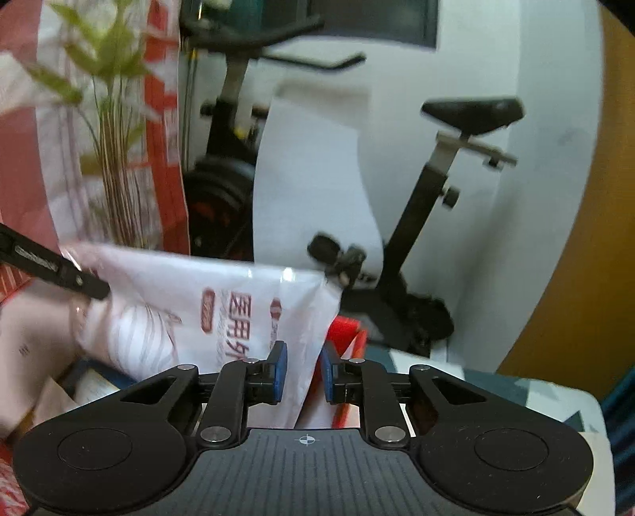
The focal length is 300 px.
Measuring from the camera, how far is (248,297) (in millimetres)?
180

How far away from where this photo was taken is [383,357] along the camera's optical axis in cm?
32.9

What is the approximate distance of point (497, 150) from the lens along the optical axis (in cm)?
50.8

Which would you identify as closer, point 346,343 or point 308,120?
point 346,343

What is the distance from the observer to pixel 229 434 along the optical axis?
0.06 meters

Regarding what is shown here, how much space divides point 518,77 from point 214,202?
1.02m

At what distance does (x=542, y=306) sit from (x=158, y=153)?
87.5cm

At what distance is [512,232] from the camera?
2.007 feet

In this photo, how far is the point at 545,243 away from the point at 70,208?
927 mm

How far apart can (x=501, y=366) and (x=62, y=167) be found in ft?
3.15

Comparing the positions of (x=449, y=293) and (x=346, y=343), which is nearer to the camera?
(x=346, y=343)

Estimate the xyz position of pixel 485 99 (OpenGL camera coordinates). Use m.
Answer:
(0.357, 0.351, -0.426)

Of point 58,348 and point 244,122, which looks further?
point 244,122

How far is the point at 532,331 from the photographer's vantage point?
405 millimetres

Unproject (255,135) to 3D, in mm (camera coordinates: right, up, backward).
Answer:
(-133, 375, -718)

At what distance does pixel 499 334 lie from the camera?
1.836 feet

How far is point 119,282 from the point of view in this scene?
0.20 metres

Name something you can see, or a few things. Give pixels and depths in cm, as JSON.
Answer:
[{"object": "bag", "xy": [179, 318], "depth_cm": 19.1}, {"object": "red box", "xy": [345, 330], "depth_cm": 18.3}]
